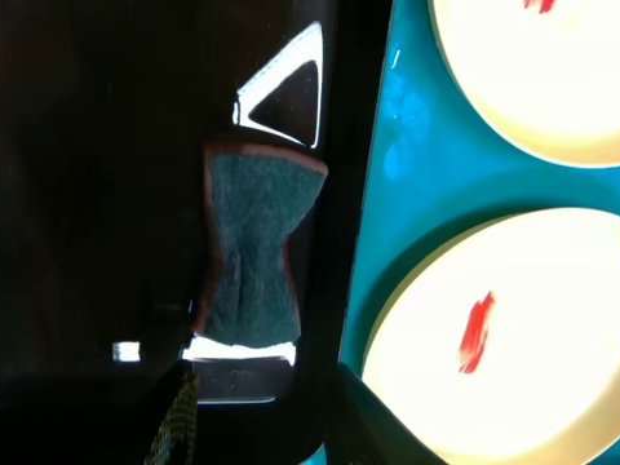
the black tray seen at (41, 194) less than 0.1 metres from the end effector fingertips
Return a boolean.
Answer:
False
